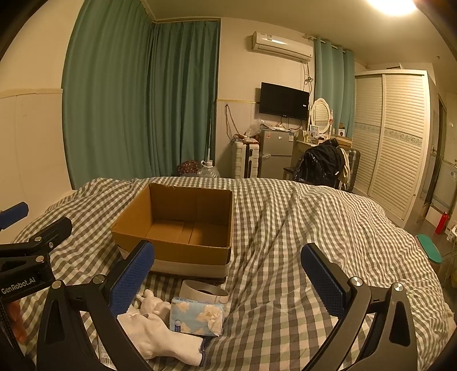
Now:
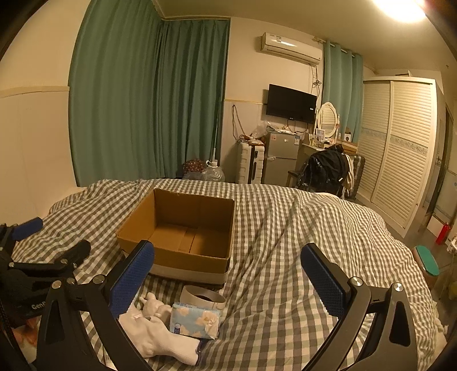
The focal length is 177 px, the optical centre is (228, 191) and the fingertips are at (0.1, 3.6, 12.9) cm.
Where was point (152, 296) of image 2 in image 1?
[150, 293]
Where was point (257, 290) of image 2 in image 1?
[261, 281]
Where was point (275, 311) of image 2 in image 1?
[283, 301]
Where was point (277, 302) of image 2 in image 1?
[284, 292]
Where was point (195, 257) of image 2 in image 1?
[195, 248]
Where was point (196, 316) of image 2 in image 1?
[197, 311]
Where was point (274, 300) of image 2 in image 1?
[280, 290]
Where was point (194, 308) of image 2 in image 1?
[195, 303]
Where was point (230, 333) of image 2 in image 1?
[235, 328]
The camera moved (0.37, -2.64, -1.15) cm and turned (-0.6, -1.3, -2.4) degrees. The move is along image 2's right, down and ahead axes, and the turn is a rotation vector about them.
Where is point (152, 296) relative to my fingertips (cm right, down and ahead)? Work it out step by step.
In image 1: (150, 293)
Lens distortion: too large to triangulate
Estimated depth ≈ 26.8 cm
Right of the camera ≈ -14.4 cm
Down from the camera ≈ 19.8 cm
From the fingertips = (right, down, depth) - fingertips = (-14.4, 19.8, 26.8) - (0.1, 3.6, 12.9) = (-14.5, 16.2, 13.9) cm
Would the fingertips close on that exact spot? no
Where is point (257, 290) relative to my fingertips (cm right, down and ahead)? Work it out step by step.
In image 1: (261, 281)
Lens distortion: too large to triangulate
Estimated depth ≈ 28.2 cm
Right of the camera ≈ 5.2 cm
Down from the camera ≈ 18.1 cm
From the fingertips = (right, down, depth) - fingertips = (5.2, 18.1, 28.2) - (0.1, 3.6, 12.9) = (5.1, 14.5, 15.3) cm
Would the fingertips close on that exact spot? no
